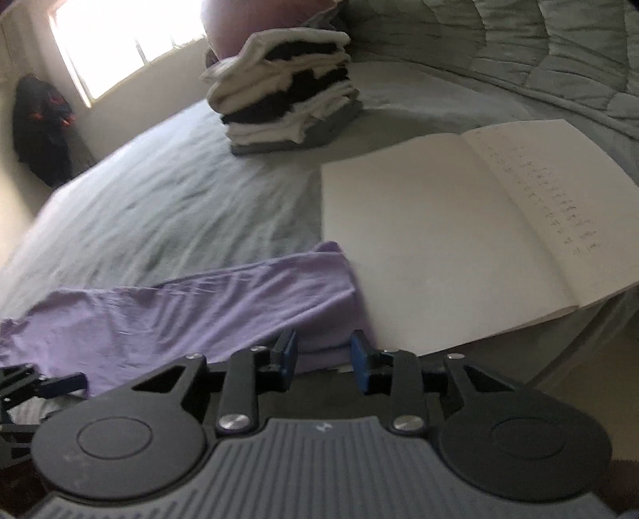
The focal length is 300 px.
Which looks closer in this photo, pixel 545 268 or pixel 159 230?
pixel 545 268

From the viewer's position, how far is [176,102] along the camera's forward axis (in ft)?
6.853

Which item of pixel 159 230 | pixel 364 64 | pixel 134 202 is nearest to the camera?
pixel 159 230

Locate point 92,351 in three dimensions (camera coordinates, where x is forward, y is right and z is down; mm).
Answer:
(233, -240, 91)

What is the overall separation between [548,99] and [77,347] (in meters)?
0.660

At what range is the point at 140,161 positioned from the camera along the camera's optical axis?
0.798 metres

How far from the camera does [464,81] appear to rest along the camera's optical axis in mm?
398

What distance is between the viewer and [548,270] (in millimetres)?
152

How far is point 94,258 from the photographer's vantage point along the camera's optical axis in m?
0.396

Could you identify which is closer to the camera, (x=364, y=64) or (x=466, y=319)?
(x=466, y=319)

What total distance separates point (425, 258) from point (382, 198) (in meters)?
0.080

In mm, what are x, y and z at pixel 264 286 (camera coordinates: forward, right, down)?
(217, -43, 16)

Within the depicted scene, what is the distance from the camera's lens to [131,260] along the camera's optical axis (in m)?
0.338

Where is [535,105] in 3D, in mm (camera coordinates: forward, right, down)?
(281, 289, -216)

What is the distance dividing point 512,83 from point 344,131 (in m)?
0.275

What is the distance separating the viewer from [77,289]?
325mm

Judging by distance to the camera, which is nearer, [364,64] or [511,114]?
[511,114]

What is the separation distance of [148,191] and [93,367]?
1.386ft

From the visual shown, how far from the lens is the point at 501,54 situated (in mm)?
320

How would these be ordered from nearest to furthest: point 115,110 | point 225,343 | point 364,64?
1. point 225,343
2. point 364,64
3. point 115,110

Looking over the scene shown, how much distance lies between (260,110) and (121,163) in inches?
37.30

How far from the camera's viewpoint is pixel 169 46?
1.860 metres

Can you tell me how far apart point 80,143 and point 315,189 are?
3024 millimetres
